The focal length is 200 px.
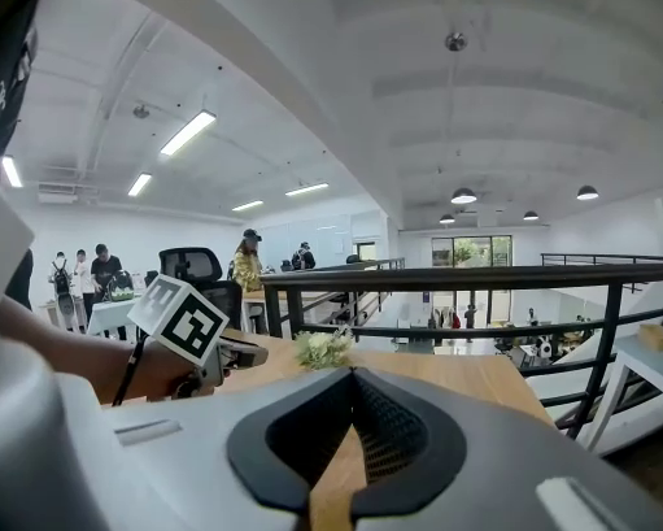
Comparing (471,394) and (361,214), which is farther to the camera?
(361,214)

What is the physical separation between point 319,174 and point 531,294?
848.7cm

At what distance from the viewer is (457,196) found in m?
3.365

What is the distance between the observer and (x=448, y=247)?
608.3 cm

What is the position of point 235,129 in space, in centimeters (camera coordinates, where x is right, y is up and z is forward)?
(-189.3, 260.3, 324.6)

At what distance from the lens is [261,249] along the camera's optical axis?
6.374 metres

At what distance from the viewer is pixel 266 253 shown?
631.5 cm

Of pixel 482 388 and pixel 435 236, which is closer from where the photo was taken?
pixel 482 388

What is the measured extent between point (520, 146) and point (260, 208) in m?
7.693

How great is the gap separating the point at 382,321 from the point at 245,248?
7.389ft

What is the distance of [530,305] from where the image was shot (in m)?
5.029

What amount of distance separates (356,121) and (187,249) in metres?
2.208

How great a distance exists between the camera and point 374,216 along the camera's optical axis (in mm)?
5486

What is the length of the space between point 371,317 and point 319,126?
2533mm

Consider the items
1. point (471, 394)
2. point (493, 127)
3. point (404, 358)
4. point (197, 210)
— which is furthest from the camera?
point (197, 210)

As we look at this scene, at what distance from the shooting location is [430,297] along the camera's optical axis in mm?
7555

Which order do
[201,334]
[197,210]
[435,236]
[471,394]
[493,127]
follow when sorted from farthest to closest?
1. [435,236]
2. [197,210]
3. [493,127]
4. [471,394]
5. [201,334]

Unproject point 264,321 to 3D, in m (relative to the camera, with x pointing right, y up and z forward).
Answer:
(-0.501, -0.404, 1.392)

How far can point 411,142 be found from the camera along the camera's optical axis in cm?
370.5

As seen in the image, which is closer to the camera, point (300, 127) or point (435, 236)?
point (300, 127)

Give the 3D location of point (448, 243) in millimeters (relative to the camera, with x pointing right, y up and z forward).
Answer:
(4035, 816, 6082)

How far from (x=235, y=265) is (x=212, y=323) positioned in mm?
2389

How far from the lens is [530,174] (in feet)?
12.059
